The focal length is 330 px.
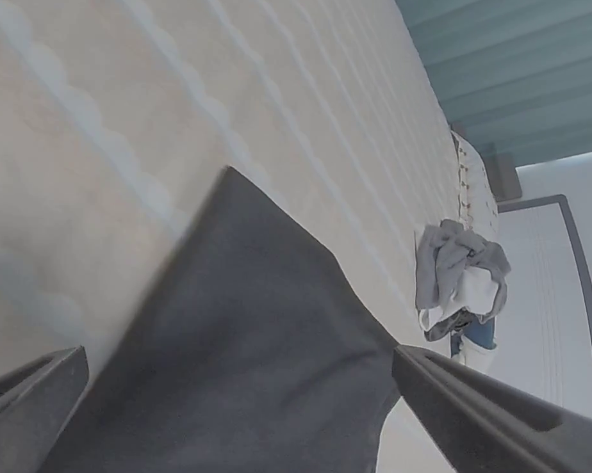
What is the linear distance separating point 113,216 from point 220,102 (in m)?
0.114

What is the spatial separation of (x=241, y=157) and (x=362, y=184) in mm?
214

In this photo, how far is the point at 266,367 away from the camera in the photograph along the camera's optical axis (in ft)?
0.663

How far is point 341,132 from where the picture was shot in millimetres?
371

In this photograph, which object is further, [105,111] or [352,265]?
[352,265]

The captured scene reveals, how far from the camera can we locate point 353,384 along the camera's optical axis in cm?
28.5

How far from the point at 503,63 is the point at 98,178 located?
176.1 cm

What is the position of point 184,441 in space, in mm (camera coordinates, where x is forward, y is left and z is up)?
(148, 51, -104)

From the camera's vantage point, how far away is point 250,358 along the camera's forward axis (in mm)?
192

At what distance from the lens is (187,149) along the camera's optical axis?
18.4 cm

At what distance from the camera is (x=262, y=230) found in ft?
0.699

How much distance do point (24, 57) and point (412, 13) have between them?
1.624 metres

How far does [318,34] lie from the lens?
1.196 feet

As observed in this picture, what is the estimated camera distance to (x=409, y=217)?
0.563m

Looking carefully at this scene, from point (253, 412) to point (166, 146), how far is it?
0.540 ft

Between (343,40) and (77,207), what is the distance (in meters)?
0.448

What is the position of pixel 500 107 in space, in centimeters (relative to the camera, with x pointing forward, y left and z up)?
(148.0, -104.5, 60.3)

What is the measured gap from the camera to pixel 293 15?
12.50 inches

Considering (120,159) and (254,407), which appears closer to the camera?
(120,159)

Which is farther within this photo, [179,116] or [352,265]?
[352,265]

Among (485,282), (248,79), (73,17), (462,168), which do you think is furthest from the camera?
(462,168)

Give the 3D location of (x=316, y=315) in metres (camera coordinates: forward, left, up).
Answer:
(0.249, -0.015, -0.058)

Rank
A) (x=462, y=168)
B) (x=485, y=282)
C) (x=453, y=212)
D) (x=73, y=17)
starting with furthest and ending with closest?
(x=462, y=168) → (x=453, y=212) → (x=485, y=282) → (x=73, y=17)
